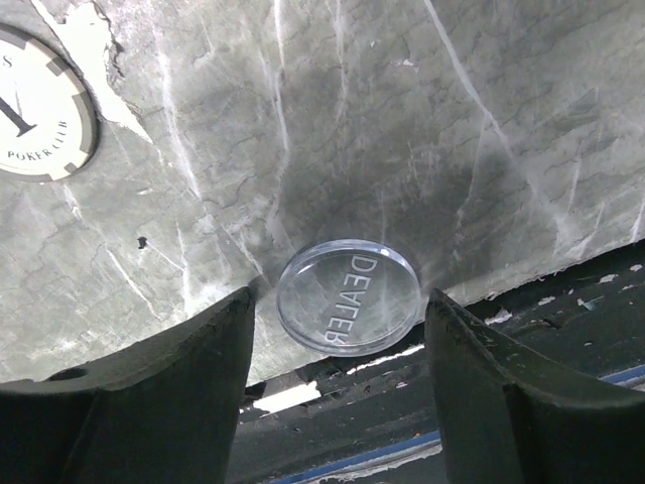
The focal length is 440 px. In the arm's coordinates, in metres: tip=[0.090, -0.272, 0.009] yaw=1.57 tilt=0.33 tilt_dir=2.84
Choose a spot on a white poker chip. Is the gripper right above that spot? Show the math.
White poker chip: pixel (7, 100)
Spot straight below the gripper: (339, 291)
Offset right in the picture ~ -0.081 m
Offset up in the picture ~ 0.067 m
Picture right, in the arm's axes = (cos(yaw), sin(yaw)) = (cos(1.57), sin(1.57)) = (0.001, 1.000)
Picture up, in the arm's axes = (-sin(yaw), cos(yaw)) = (-1.000, 0.001)
Move = offset right * picture right + offset up * picture up = -0.081 * (0.001, 1.000) + 0.067 * (-1.000, 0.001) = (-0.067, -0.081) m
Target = tip + move = (0.090, -0.272) + (-0.067, -0.081) = (0.023, -0.353) m
Length of the move = sqrt((-0.067)**2 + (-0.081)**2) = 0.105 m
Lined up (within 0.02 m)? 0.105 >= 0.02, so no
